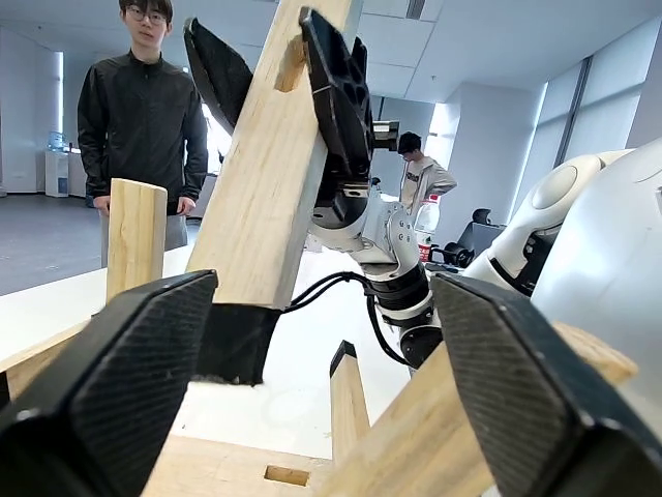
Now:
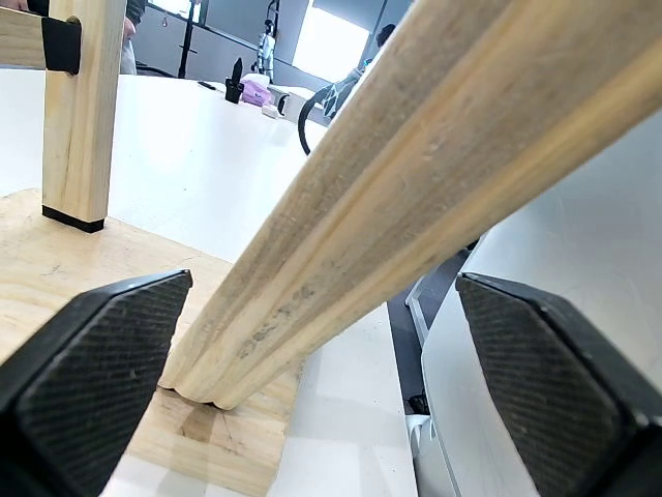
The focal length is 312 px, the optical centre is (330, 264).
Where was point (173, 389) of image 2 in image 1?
out of view
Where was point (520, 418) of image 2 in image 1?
on the gripper
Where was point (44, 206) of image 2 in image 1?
hidden
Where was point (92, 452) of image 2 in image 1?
on the gripper
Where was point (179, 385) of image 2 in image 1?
out of view
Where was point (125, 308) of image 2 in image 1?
on the gripper
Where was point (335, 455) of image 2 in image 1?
out of view
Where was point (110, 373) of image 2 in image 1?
on the gripper
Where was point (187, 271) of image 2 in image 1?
on the gripper
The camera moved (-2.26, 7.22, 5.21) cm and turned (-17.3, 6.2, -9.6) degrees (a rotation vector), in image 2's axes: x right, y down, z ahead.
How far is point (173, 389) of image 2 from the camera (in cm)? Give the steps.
Match in image 1: out of view, so can't triangulate
Depth by eye ≈ 12.9 cm
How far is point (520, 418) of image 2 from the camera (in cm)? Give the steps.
Match in image 1: it moves with the camera, so can't triangulate
Depth by eye ≈ 6.9 cm
